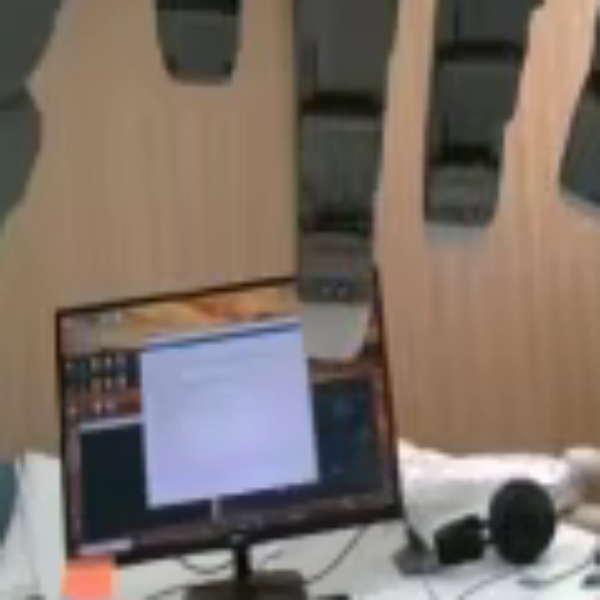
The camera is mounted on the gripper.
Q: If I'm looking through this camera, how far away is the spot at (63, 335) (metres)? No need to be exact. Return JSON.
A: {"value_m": 1.12}
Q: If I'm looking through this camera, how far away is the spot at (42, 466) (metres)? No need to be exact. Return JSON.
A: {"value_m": 2.19}
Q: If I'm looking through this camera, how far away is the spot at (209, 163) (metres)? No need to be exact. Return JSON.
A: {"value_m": 2.83}
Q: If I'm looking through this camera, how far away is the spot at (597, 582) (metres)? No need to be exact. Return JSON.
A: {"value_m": 0.99}
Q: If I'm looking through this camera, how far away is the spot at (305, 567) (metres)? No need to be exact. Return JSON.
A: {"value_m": 1.23}
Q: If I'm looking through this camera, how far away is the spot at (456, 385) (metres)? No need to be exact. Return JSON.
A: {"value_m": 2.77}
